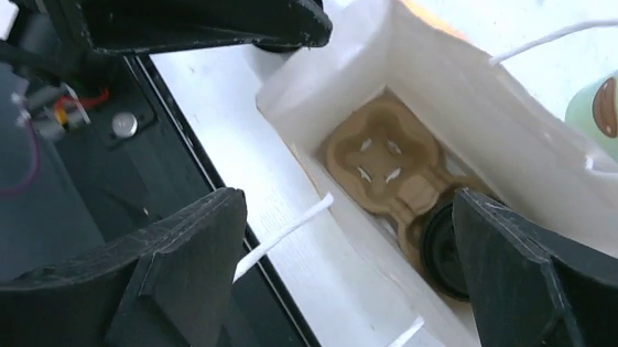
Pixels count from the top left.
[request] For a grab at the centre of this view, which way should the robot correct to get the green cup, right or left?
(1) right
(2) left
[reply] (1)
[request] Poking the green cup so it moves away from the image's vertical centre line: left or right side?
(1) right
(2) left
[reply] (2)
